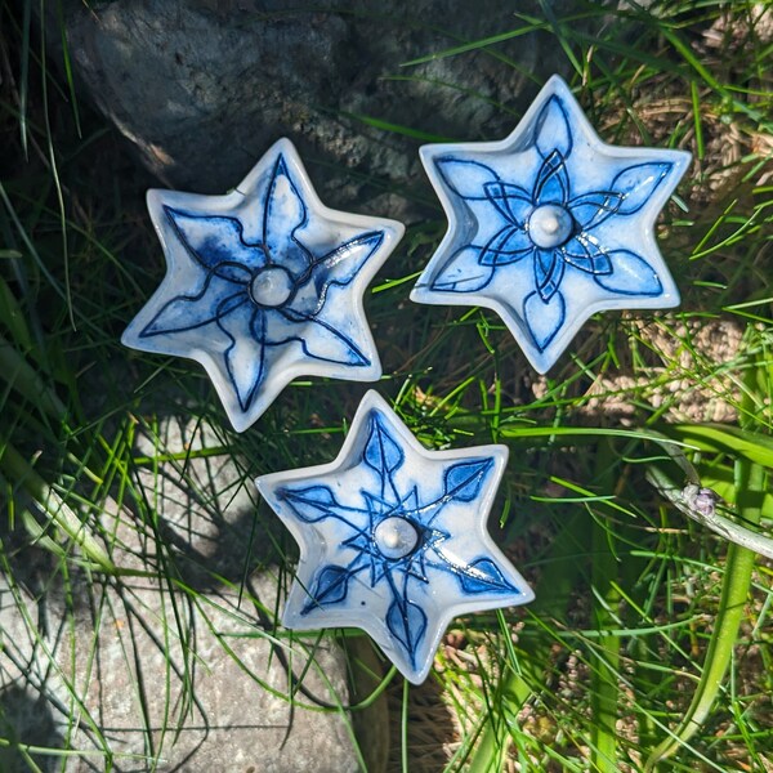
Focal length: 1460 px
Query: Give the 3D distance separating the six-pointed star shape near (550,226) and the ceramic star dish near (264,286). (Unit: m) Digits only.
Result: 0.091
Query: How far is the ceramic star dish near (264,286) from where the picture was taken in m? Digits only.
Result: 0.456
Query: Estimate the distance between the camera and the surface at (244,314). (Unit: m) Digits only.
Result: 0.457
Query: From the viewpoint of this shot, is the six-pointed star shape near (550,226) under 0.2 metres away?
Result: No
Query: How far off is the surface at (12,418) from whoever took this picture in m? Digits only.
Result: 0.472
